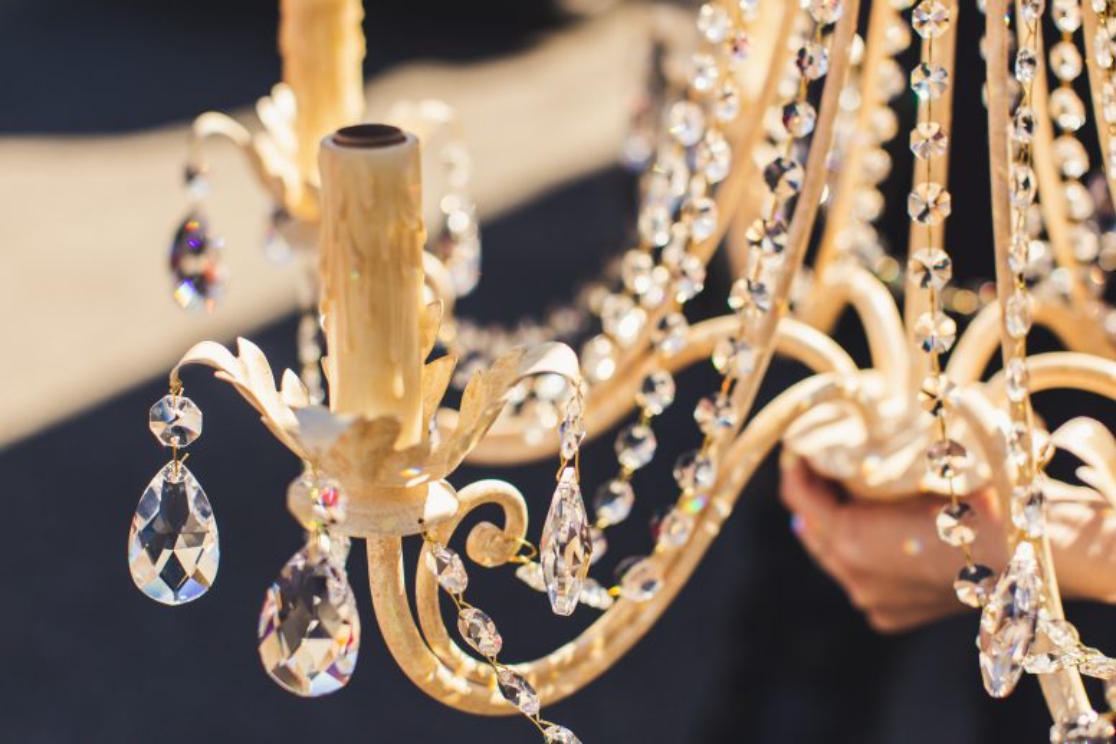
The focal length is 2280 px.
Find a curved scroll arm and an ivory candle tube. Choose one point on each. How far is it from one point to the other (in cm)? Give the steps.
Curved scroll arm: at (614, 620), depth ≈ 76.9 cm
Ivory candle tube: at (374, 274), depth ≈ 65.8 cm
Difference in the image plane ≈ 13.3 cm
Depth difference = 76.9 − 65.8 = 11.1 cm
Distance = √(difference in the image plane² + depth difference²) = √(13.3² + 11.1²) = 17.3 cm
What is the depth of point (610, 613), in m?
0.767
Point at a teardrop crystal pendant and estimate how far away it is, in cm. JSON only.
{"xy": [311, 622], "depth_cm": 65.4}
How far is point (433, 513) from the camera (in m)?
0.686
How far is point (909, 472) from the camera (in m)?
0.847
